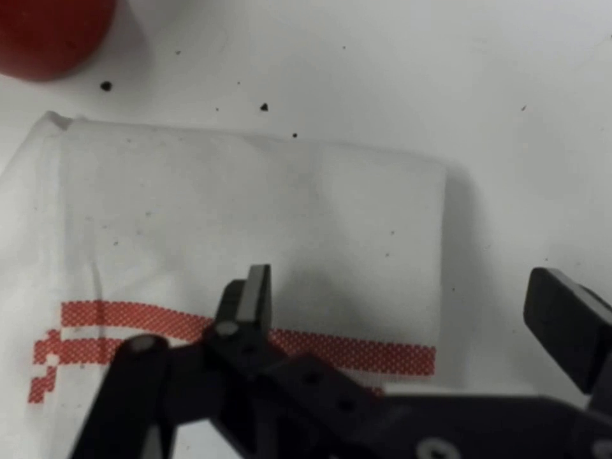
Query: please estimate depth for the surface at [323, 258]
(A) 47.1 centimetres
(B) 16.4 centimetres
(C) 79.7 centimetres
(D) 27.8 centimetres
Result: (B)
Query: Work out how far the surface at [414, 135] is from the surface at [462, 356].
(A) 17.3 centimetres
(B) 5.5 centimetres
(C) 9.7 centimetres
(D) 3.1 centimetres
Result: (C)
Query: Which is the more distant of the towel located at [231, 203] and the surface at [115, 81]?
(A) the towel located at [231, 203]
(B) the surface at [115, 81]
Result: (B)
Query: The towel located at [231, 203] from the surface at [298, 94], distance?
(A) 3.8 centimetres
(B) 6.5 centimetres
Result: (B)
